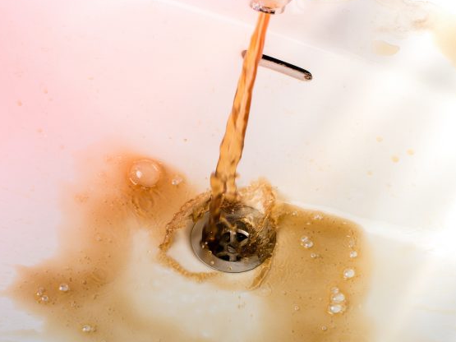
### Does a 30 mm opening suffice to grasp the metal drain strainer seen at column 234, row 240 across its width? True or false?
false

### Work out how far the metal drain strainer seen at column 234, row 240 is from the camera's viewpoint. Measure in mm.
980

